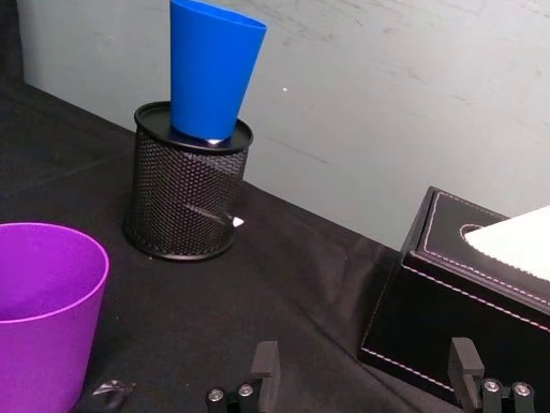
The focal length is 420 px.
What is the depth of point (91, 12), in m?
0.77
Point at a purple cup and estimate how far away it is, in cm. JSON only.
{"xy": [49, 269], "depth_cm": 19.9}
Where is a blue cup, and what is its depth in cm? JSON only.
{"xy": [217, 42], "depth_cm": 25.7}
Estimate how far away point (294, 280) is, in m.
0.34
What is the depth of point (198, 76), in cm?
26.9
